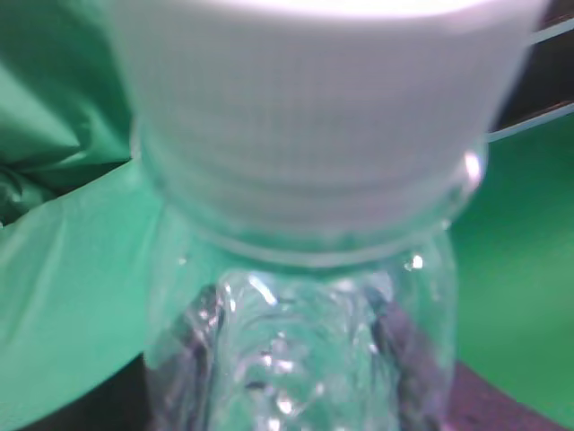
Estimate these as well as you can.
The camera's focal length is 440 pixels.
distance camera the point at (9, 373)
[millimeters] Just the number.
456
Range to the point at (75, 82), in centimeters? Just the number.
56.3
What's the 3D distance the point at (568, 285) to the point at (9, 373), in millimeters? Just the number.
523
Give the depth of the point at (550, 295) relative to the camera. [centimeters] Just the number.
33.4
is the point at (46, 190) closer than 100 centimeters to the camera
Yep
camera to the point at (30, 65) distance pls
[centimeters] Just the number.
53.7
